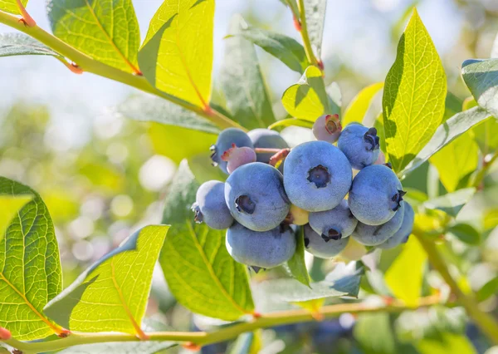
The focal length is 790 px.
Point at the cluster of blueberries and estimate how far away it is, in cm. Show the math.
Location: (302, 193)
Opposite edges: (196, 196), (403, 193)
Size in pixels = √((403 - 196)² + (196 - 193)²) = 207 px
Real size ≈ 5.1 cm
Depth = focal length × real size / size in pixels = 790 × 5.1 / 207 = 19.5 cm
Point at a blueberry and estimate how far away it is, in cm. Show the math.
Location: (316, 176)
Opposite edges: (312, 141), (321, 210)
Size in pixels = √((321 - 312)² + (210 - 141)²) = 70 px
Real size ≈ 1.6 cm
Depth = focal length × real size / size in pixels = 790 × 1.6 / 70 = 18.1 cm
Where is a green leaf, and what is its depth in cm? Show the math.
Location: (412, 95)
Opposite edges: (401, 169), (416, 10)
Size in pixels = √((416 - 401)² + (169 - 10)²) = 160 px
Real size ≈ 4.2 cm
Depth = focal length × real size / size in pixels = 790 × 4.2 / 160 = 20.7 cm
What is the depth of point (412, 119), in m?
0.208
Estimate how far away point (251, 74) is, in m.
0.287
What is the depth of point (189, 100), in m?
0.255
